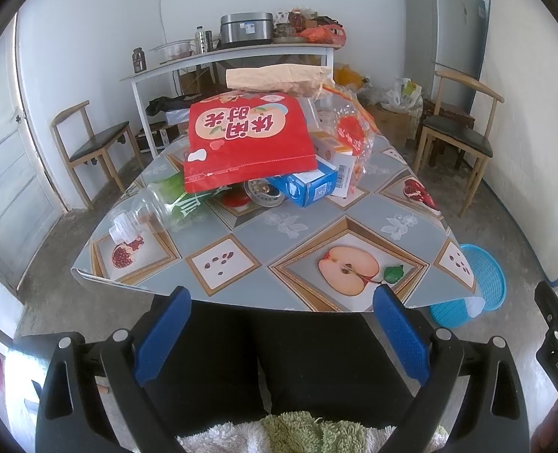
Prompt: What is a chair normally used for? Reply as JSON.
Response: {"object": "chair", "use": "sitting on"}

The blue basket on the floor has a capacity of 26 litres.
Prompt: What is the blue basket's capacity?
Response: The blue basket's capacity is 26 litres.

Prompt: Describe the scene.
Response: A table with a fruit-patterned cover holds a pile of packets, boxes and a clear bottle. Wooden chairs with dark seats stand on either side, and a white table with kitchen items is behind it. The floor is grey, and the walls are white.

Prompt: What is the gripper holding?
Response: The gripper isn't holding anything.

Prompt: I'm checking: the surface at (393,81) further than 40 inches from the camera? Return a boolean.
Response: True

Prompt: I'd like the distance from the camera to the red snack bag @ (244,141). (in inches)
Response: 9 inches

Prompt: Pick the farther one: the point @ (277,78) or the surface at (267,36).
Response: The surface at (267,36)

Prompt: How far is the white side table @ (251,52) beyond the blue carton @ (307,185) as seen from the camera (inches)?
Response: 25 inches

